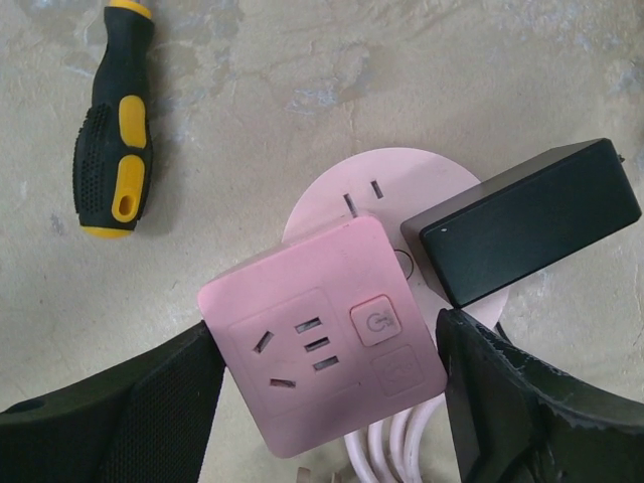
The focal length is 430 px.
Horizontally in the photo, is the path from the pink socket cube located at [316, 322] to the black adapter plug located at [558, 201] to the right or to the left? Answer: Right.
Is the robot hand farther left than the screwdriver located at [112, 166]? (Y/N) Answer: N.
Which vertical direction in the frame gets the screwdriver located at [112, 166] over to the pink socket cube located at [316, 322]? Answer: Down.
compared to the screwdriver located at [112, 166], is the pink socket cube located at [316, 322] closer to or farther from the camera? Answer: Closer.
Advancing 50 millimeters: do the gripper fingertips pass the black adapter plug located at [558, 201]? (Y/N) Answer: Y.
Toward the black adapter plug located at [558, 201], does the pink socket cube located at [316, 322] need to move up or down in the image? Answer: Up.
